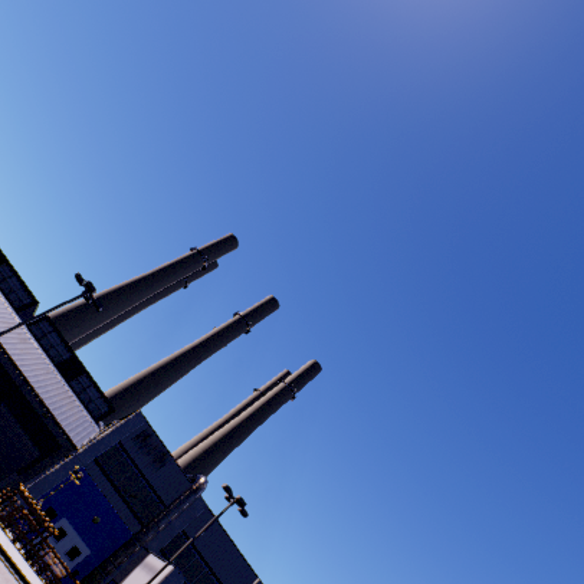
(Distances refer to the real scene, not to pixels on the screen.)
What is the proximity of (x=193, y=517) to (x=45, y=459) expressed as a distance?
13039 mm

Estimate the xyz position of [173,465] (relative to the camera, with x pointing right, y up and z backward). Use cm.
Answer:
(-880, -1328, -3463)

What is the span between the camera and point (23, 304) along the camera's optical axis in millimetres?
43134

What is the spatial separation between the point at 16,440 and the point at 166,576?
19.4 m

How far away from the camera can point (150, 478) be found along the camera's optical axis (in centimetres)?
3362

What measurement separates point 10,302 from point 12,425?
1124cm

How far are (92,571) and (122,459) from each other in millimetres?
7100

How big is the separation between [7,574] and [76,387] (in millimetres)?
26806

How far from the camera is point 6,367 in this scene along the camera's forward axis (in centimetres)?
3815

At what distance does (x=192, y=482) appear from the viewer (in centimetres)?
3566

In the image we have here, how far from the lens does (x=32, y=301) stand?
1710 inches

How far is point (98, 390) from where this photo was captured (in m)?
43.5

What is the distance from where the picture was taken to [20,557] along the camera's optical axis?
21.9 metres

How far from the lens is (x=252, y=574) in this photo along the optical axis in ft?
114

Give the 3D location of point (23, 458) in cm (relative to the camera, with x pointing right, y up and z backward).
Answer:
(-2088, -1328, -3685)

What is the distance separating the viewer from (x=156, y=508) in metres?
33.2

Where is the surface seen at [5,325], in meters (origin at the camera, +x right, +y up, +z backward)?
(-21.42, -2.79, -36.10)
